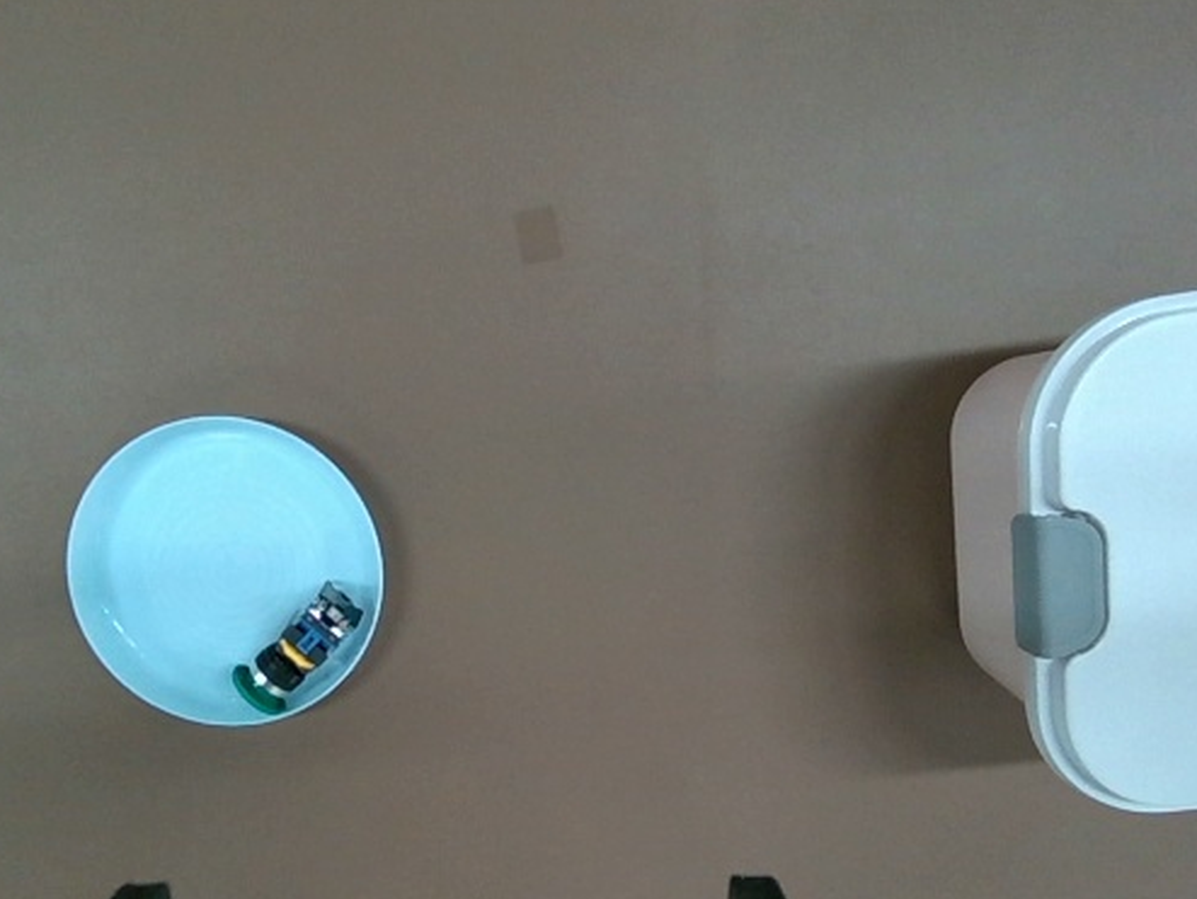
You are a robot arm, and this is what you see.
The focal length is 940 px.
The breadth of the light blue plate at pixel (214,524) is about 18 centimetres.
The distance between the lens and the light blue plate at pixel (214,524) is 56 centimetres.
